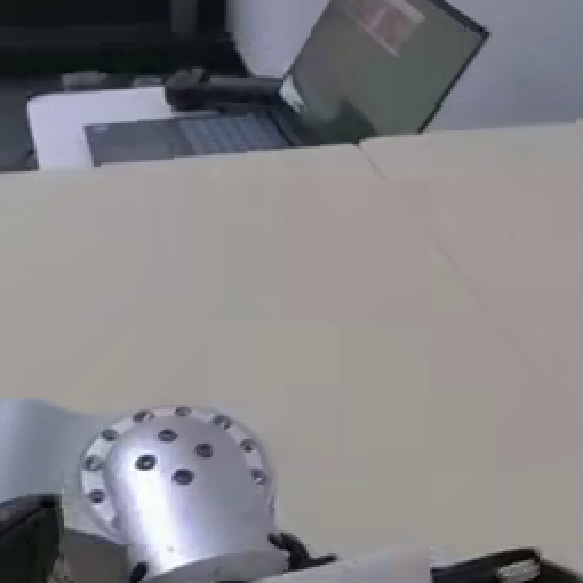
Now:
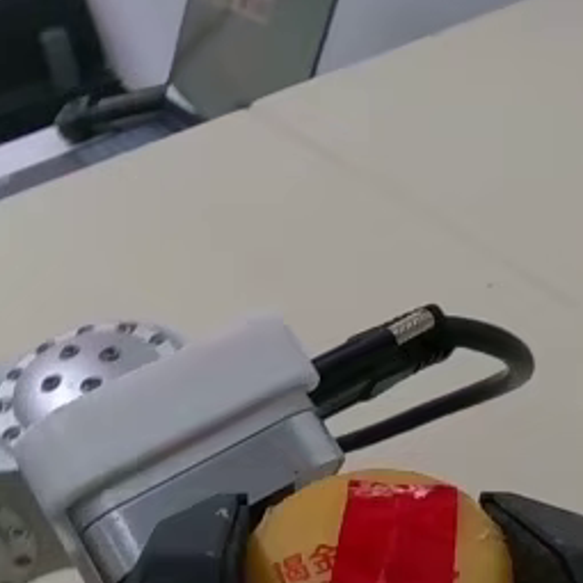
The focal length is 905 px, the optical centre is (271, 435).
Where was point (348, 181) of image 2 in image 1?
[435, 255]
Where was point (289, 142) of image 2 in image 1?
[388, 195]
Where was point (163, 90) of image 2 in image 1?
[278, 84]
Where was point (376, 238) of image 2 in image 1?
[446, 324]
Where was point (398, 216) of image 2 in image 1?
[473, 307]
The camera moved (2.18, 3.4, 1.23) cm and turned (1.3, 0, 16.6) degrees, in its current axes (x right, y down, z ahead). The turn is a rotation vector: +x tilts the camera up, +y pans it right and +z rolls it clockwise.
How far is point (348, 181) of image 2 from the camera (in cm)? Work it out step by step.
In image 1: (435, 255)
Lens distortion: small
With the camera's turn undone = (435, 255) rotated by (-1.3, 0, -16.6) degrees = (379, 237)
Disparity in y = 237 - 181 = 56 px
Pixels from centre = 237 - 435 = -198 px
Depth = (focal length * move down - pixels from centre * move ahead) / disparity = (905 * 3.4 - (-198) * 1.23) / 56 = (3077 - (-243.54)) / 56 = 3320.54 / 56 = 59.3 cm
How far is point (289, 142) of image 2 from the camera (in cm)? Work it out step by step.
In image 1: (388, 195)
Lens distortion: small
With the camera's turn undone = (388, 195) rotated by (-1.3, 0, -16.6) degrees = (317, 193)
Disparity in y = 193 - 142 = 51 px
Pixels from centre = 193 - 435 = -242 px
Depth = (focal length * move down - pixels from centre * move ahead) / disparity = (905 * 3.4 - (-242) * 1.23) / 51 = (3077 - (-297.66)) / 51 = 3374.66 / 51 = 66.2 cm
